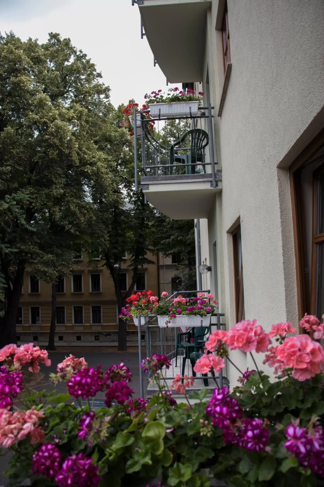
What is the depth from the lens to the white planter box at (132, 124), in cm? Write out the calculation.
Edges: (136, 114), (141, 135)
Real size across the view ≈ 35.8 cm
Size in pixels = √((141 − 136)² + (135 − 114)²) = 22 px
Focal length ≈ 460 px
Depth = focal length × real size ÷ size in pixels = 460 × 35.8 ÷ 22 = 748.5 cm
